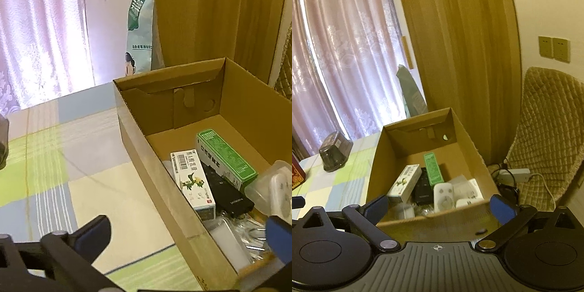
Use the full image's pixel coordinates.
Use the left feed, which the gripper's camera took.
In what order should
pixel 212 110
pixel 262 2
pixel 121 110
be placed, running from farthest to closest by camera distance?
pixel 262 2 → pixel 212 110 → pixel 121 110

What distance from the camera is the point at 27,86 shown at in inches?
54.21

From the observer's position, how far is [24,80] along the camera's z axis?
1.349 m

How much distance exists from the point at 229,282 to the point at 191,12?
0.645 meters

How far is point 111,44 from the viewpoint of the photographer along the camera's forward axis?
962 mm

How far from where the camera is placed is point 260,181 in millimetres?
310

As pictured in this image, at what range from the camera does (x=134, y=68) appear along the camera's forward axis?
0.504 meters

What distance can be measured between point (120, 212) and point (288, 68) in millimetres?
690

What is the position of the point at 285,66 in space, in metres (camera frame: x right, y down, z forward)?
(0.434, -0.261, 0.732)

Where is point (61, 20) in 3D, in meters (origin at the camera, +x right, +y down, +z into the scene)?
(-0.459, -0.643, 1.224)

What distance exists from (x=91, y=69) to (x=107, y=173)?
116.7cm

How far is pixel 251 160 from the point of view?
42.8 centimetres

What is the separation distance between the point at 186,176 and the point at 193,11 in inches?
19.65

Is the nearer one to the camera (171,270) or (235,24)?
(171,270)

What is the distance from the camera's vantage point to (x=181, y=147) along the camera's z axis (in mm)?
464

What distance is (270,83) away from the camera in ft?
3.026

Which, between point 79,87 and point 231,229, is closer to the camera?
point 231,229

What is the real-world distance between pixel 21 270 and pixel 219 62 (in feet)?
1.469

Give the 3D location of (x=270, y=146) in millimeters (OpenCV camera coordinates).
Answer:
(203, -1, 400)

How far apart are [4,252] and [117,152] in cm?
38.7

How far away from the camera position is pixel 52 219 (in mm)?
369

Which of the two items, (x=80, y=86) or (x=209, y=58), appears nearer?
(x=209, y=58)

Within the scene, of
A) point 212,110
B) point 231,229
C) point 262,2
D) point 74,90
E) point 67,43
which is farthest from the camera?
point 74,90
